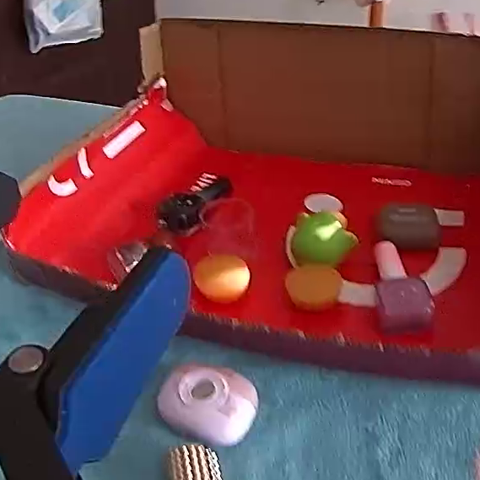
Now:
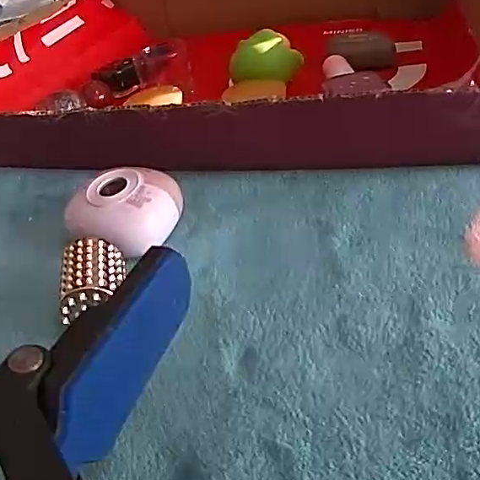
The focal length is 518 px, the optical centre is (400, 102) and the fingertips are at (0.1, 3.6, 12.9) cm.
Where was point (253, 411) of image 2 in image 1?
out of view
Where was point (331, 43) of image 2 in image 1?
[384, 216]
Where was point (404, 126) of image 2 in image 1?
[441, 364]
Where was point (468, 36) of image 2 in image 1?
out of view
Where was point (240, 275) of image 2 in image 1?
[306, 472]
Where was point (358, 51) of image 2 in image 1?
[408, 233]
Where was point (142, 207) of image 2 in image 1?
[230, 417]
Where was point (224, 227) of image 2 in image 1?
[291, 424]
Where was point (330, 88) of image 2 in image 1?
[381, 297]
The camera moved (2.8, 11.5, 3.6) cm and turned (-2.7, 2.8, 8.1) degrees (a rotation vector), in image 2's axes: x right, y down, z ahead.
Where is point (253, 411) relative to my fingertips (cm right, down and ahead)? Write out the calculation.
Match in image 1: out of view, so can't triangulate
Estimated depth ~ 12.0 cm
Right of the camera ~ -4.0 cm
Down from the camera ~ 8.5 cm
From the fingertips = (right, down, depth) - fingertips = (-4.0, 8.5, 12.0) - (0.1, 3.6, 12.9) = (-4.1, 4.9, -0.9) cm
Between the fingers? no
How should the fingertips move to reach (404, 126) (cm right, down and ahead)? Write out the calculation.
Match in image 1: (441, 364)
Lens distortion: too large to triangulate
Estimated depth ~ 22.3 cm
Right of the camera = (x - centre x) * depth / focal length = (404 - 400) * 22.3 / 518 = 0.2 cm
Down from the camera = (y - centre y) * depth / focal length = (126 - 102) * 22.3 / 518 = 1.0 cm
From the fingertips = (right, down, depth) - fingertips = (0.2, 1.0, 22.3) - (0.1, 3.6, 12.9) = (0.1, -2.6, 9.4) cm
Between the fingers? no
